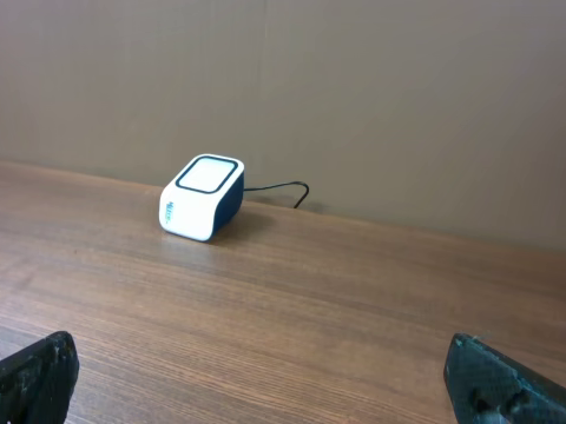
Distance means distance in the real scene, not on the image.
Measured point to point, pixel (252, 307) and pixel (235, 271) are 2.9 in apart.
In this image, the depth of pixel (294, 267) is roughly 19.3 in.
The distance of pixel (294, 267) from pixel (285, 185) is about 8.3 in.
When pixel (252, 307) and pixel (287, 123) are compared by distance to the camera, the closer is pixel (252, 307).
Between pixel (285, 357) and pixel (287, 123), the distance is 15.3 in.
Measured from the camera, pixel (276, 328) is 15.1 in away.
